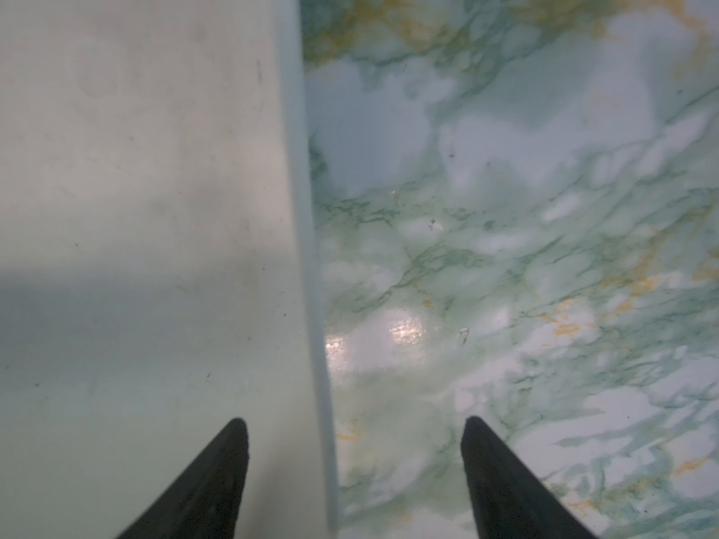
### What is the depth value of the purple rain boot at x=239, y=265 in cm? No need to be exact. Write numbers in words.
Purple rain boot not found.

